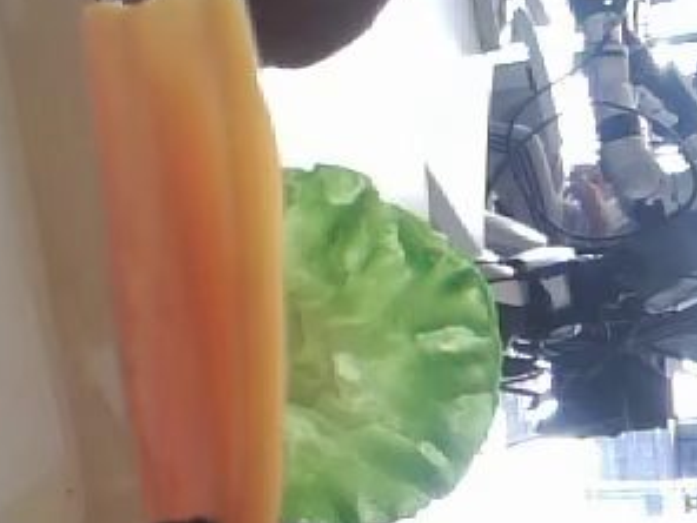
[request] Can you tell me which is farther away, point (528, 262) or point (194, 514)?
[reply] point (528, 262)
[request] How far away does point (67, 330) sit from the point where this was shot, in metres?
[reply] 0.295
[request] Tell me the distance between point (1, 166) and point (83, 102). Report lengths in metres.
[reply] 0.026
[request] In terms of distance from the camera, does point (83, 102) exceed point (681, 290)? Reply YES or NO.
[reply] NO
[request] Is the separation between point (27, 114) and the camera under 0.2 meters? Reply YES or NO.
[reply] NO
[request] Give me the range from the camera to point (1, 166). Report lengths in metres.
[reply] 0.277
[request] Find the real distance, not the image one, between point (528, 262) and point (194, 514). Report lengths in metres.
[reply] 1.477
